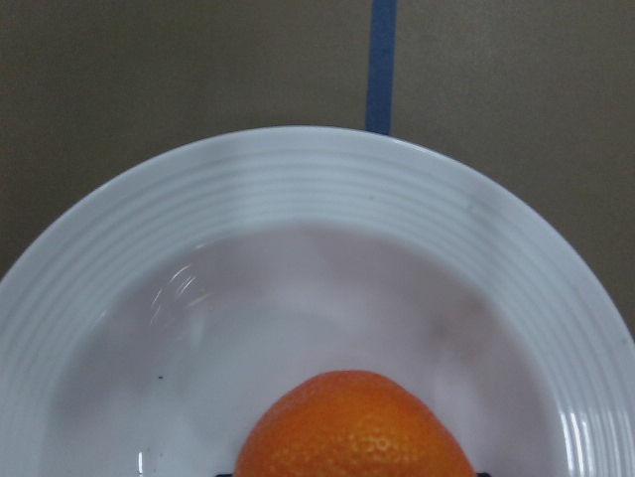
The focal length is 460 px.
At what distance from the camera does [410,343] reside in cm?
16.5

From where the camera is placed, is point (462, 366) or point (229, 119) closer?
point (462, 366)

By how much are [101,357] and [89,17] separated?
0.13 meters

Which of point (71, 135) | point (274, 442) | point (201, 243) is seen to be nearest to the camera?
point (274, 442)

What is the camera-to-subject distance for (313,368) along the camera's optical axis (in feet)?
0.54

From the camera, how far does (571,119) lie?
183mm

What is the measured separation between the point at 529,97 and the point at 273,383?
0.15m

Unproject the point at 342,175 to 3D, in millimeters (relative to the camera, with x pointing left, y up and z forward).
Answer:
(-8, 21, 150)

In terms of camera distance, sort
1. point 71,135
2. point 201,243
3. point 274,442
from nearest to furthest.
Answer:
point 274,442, point 201,243, point 71,135

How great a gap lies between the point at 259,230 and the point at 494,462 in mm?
112

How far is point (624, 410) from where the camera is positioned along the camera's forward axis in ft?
0.46

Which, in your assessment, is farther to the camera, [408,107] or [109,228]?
[408,107]

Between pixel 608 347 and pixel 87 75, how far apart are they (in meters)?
0.21

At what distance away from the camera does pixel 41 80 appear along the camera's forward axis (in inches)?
7.18

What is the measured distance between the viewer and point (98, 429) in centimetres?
15.0

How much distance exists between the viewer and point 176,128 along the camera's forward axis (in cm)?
18.1

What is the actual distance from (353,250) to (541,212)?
0.08 meters

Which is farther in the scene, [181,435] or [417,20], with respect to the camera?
[417,20]

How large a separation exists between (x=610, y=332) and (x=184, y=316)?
5.41 inches

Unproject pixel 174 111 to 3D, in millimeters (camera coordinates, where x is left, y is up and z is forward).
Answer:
(57, 51, 182)

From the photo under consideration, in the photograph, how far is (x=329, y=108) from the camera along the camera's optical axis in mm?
183

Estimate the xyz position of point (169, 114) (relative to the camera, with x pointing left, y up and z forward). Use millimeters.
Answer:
(59, 50, 182)

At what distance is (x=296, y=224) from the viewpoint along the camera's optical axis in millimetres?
152
